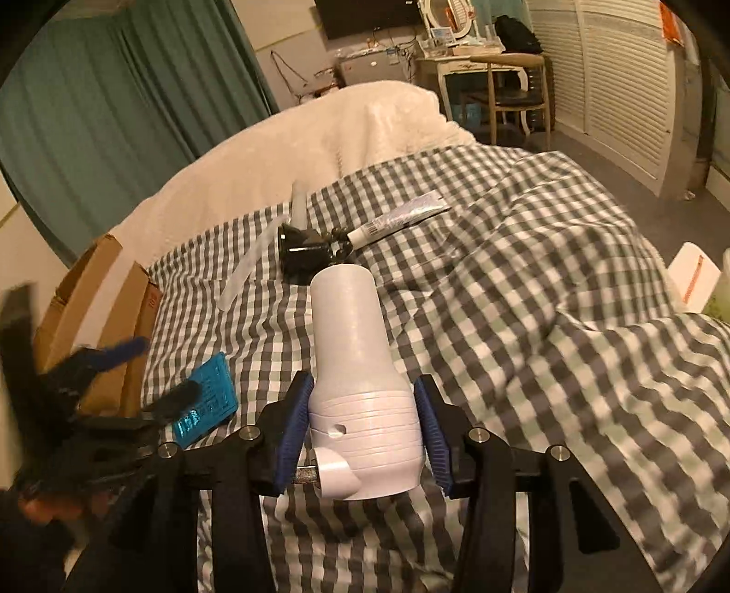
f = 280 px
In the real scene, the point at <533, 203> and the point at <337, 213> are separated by 23.4 centimeters, point to point.
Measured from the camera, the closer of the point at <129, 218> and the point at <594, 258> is the point at <594, 258>.
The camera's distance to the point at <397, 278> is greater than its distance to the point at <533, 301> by 9.5 centimeters.
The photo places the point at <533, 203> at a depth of 20.2 centimeters.
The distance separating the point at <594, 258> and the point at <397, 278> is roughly 17.1 centimeters.
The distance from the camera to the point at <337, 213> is 35.2 centimeters.
